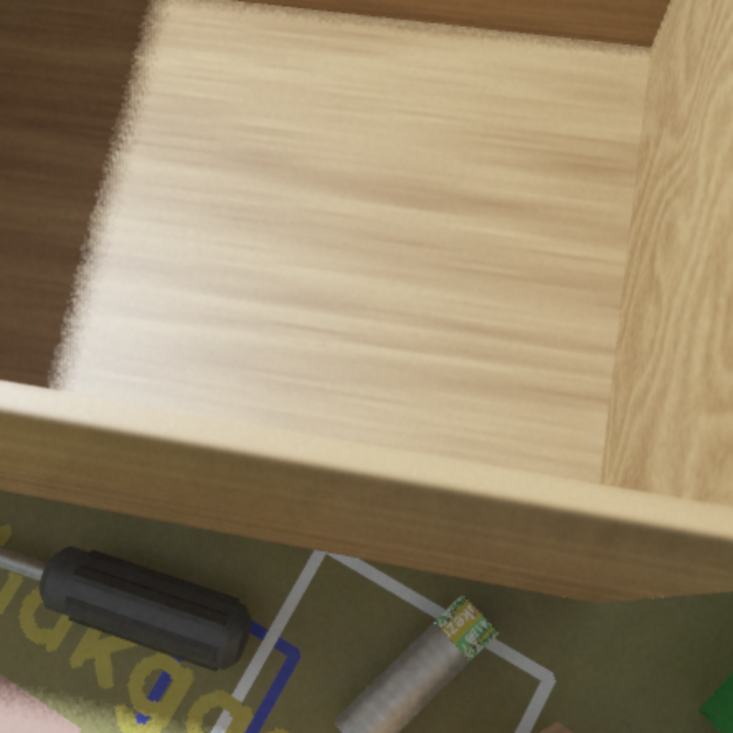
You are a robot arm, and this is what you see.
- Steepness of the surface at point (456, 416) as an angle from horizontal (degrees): 0 deg
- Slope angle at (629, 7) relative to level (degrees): 90 deg
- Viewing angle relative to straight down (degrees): 14 deg
